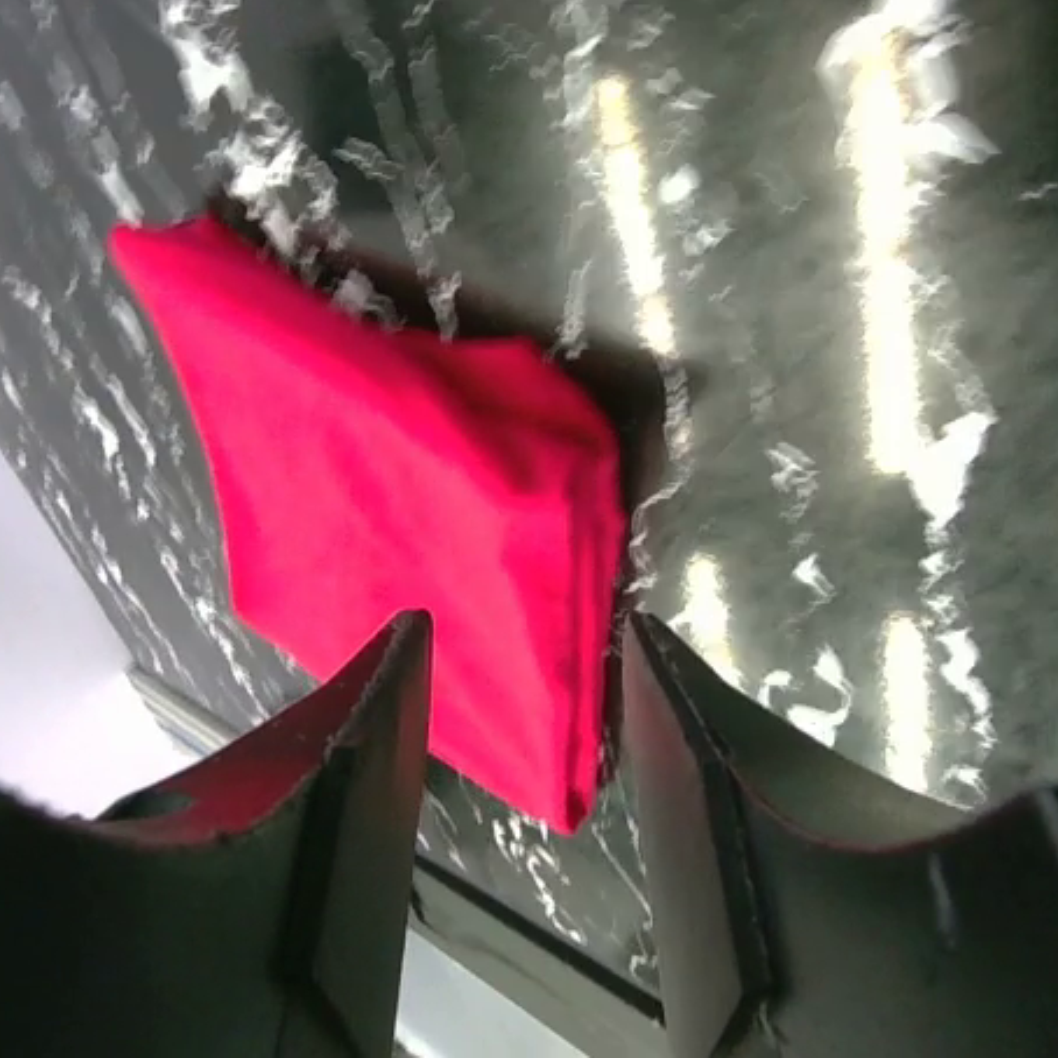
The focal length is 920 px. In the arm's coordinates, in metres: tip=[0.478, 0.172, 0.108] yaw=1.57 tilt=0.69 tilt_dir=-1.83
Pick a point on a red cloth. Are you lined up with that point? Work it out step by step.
Red cloth: at (399, 469)
Spot straight below the gripper: (800, 370)
Offset right in the image ≈ -0.106 m
Offset up in the image ≈ -0.061 m
Image right, in the arm's axes = (cos(yaw), sin(yaw)) = (cos(1.57), sin(1.57)) = (0.001, 1.000)
Image up, in the arm's axes = (-sin(yaw), cos(yaw)) = (-1.000, 0.001)
Move = offset right × image right + offset up × image up = -0.106 × (0.001, 1.000) + (-0.061) × (-1.000, 0.001) = (0.061, -0.106) m
Goal = tip + move = (0.478, 0.172) + (0.061, -0.106) = (0.539, 0.066) m
Length of the move = √(0.061² + (-0.106)²) = 0.122 m
Lined up (within 0.02 m)? 0.122 ≥ 0.02, so no
